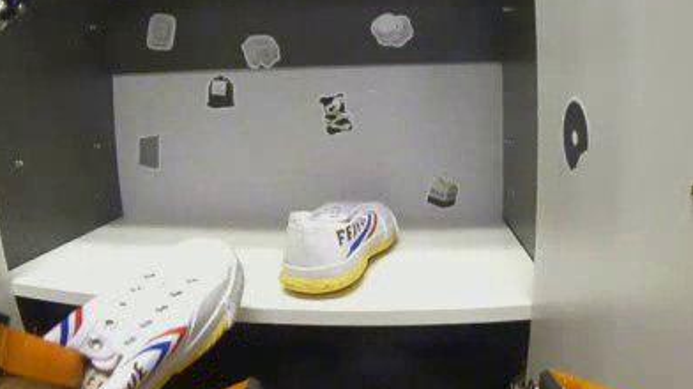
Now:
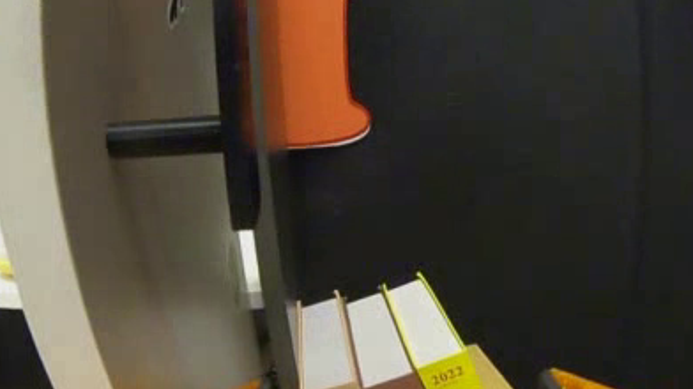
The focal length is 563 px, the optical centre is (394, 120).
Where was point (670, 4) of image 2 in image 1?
out of view
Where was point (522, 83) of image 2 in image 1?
out of view
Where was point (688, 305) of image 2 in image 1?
out of view
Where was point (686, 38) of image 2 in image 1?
out of view
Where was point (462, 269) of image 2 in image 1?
hidden
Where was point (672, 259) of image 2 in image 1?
out of view
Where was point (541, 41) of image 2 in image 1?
out of view
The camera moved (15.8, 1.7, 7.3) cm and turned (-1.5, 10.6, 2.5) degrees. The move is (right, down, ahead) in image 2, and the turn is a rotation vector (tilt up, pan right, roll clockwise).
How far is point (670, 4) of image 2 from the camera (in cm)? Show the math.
Same point in image 1: out of view, so can't triangulate
Estimated depth ≈ 84.4 cm
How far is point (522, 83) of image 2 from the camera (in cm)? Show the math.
Same point in image 1: out of view, so can't triangulate
Estimated depth ≈ 88.1 cm
